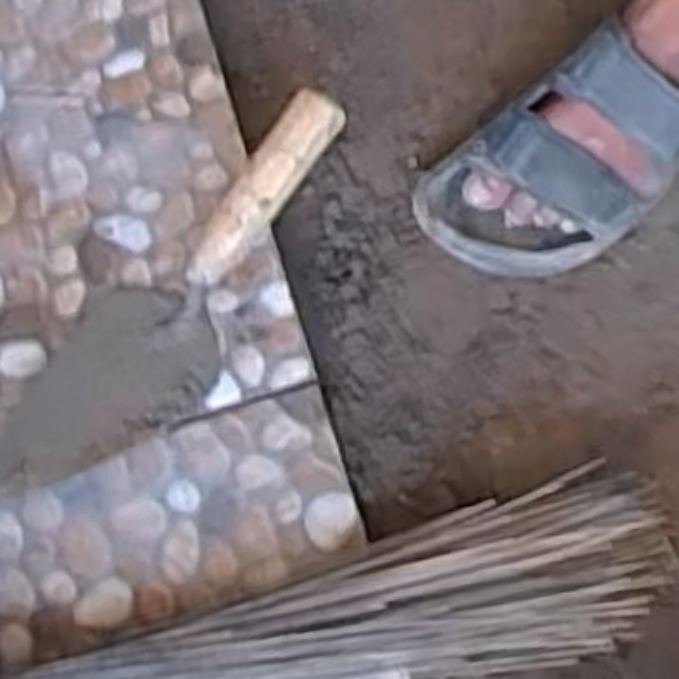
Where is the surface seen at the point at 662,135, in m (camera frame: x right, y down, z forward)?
(0.198, -0.125, 0.770)

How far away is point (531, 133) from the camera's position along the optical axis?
777 mm

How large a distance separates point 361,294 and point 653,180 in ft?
0.644

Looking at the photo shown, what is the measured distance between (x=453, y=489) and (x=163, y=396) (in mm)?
184

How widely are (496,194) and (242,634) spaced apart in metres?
0.317

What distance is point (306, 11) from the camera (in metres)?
0.887

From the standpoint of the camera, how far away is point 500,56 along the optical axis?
85.6 centimetres

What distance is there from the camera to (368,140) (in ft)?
2.781

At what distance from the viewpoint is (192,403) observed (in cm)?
76.9

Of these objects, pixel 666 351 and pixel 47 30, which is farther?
pixel 47 30

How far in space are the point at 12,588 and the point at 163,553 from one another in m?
0.088

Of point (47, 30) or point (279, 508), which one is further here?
point (47, 30)

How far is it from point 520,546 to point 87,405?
0.275m

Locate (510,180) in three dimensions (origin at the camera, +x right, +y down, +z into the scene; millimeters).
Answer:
(106, -98, 783)

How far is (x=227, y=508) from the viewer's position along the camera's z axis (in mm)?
751

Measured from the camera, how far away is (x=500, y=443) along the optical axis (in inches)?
30.42

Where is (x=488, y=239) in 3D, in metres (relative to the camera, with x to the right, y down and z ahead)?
(0.093, -0.062, 0.790)

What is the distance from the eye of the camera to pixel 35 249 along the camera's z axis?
2.669 feet

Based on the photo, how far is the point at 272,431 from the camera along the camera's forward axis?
29.94 inches

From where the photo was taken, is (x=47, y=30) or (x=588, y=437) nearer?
(x=588, y=437)

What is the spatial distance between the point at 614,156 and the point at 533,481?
207mm
